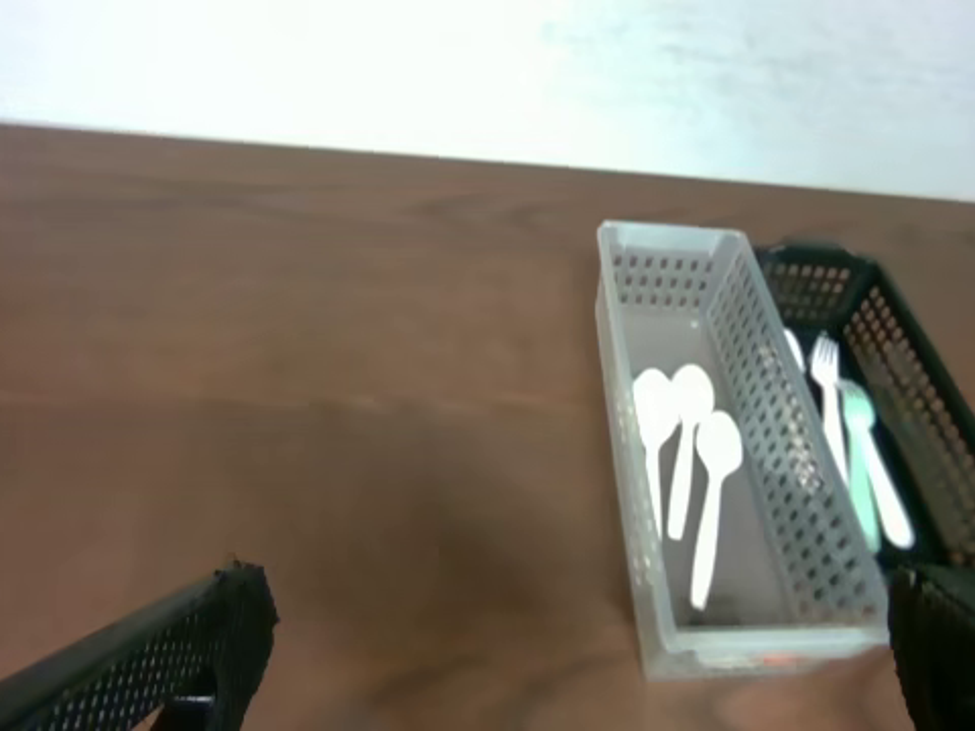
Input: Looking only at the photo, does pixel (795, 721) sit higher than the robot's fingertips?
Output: no
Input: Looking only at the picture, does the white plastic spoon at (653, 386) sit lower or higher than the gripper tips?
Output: higher
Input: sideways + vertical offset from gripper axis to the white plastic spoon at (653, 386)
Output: right 6.3cm, then down 17.3cm
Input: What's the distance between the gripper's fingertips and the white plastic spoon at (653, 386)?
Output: 43.4cm
